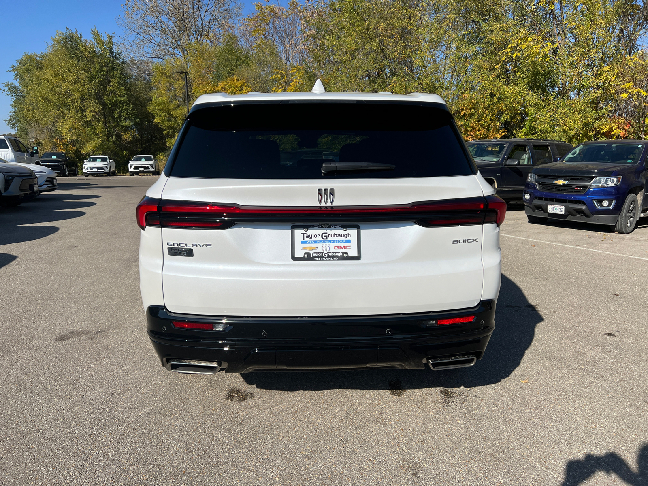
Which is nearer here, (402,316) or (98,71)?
(402,316)

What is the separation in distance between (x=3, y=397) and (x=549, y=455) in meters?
3.40

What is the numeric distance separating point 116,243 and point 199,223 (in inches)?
272

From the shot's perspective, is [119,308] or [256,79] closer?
[119,308]

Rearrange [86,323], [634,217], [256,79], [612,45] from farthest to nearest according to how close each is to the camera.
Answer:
[256,79] > [612,45] > [634,217] > [86,323]

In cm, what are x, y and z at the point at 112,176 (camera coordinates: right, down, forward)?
(-1828, -576, 4194)

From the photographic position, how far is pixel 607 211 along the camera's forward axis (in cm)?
968

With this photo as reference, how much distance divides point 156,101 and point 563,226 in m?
45.1

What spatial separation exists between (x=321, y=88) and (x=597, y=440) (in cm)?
288

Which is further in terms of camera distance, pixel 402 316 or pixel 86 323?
pixel 86 323

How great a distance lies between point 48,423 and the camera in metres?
2.91

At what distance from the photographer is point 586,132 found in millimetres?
17406

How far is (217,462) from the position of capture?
8.33 feet

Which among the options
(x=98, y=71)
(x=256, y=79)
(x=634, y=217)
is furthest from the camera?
(x=98, y=71)

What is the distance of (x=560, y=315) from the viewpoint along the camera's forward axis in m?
4.86

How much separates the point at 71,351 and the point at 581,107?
17863mm

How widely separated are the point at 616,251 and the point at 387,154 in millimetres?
7013

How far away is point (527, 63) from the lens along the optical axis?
746 inches

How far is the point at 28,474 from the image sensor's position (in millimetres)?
2430

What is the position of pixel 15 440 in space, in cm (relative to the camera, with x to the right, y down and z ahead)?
(-174, 111, 273)

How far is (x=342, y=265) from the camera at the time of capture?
2590 millimetres

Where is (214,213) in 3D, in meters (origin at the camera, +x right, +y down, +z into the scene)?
(-0.57, -0.15, 2.52)

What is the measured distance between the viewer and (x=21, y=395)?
3.24 metres
